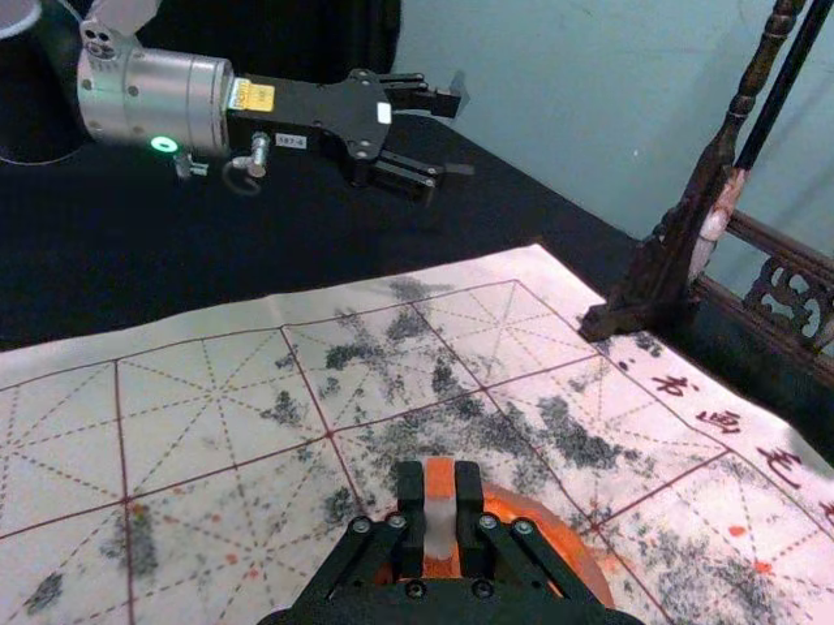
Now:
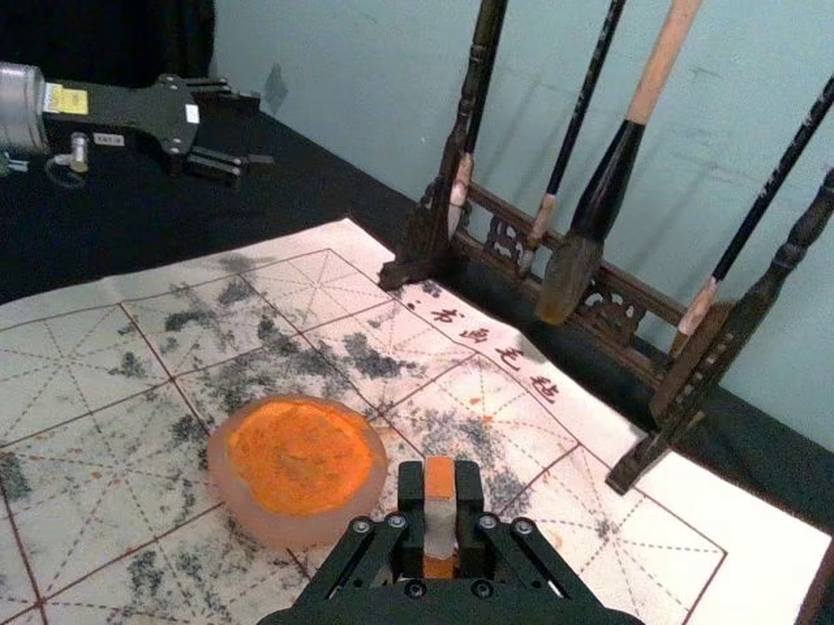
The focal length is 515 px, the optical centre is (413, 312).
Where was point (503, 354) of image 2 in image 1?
[770, 459]
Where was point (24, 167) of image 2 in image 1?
[203, 170]
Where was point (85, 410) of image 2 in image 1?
[230, 462]
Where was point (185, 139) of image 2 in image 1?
[374, 143]
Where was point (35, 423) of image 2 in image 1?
[176, 471]
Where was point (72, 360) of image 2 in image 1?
[224, 393]
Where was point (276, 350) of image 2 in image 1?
[455, 410]
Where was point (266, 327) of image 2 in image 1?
[442, 376]
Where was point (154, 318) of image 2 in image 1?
[315, 350]
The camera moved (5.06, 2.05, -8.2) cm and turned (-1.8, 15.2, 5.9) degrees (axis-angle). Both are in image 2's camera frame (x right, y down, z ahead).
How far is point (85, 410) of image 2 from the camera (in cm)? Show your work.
Match in image 1: (230, 462)
Lens distortion: small
With the camera's turn undone = (230, 462) rotated by (1.8, -15.2, -5.9) degrees = (78, 492)
Parallax in y = 492 - 410 = 82 px
Pixels from centre = 492 - 312 = 180 px
Depth = (focal length * move down - pixels from centre * move ahead) / parallax = (515 * 2.05 - 180 * (-8.2)) / 82 = (1055.75 - (-1476)) / 82 = 2531.75 / 82 = 30.9 cm
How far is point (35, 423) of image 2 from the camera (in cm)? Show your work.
Match in image 1: (176, 471)
Lens distortion: small
With the camera's turn undone = (176, 471) rotated by (1.8, -15.2, -5.9) degrees = (8, 515)
Parallax in y = 515 - 423 = 92 px
Pixels from centre = 515 - 312 = 203 px
Depth = (focal length * move down - pixels from centre * move ahead) / parallax = (515 * 2.05 - 203 * (-8.2)) / 92 = (1055.75 - (-1664.6)) / 92 = 2720.35 / 92 = 29.6 cm
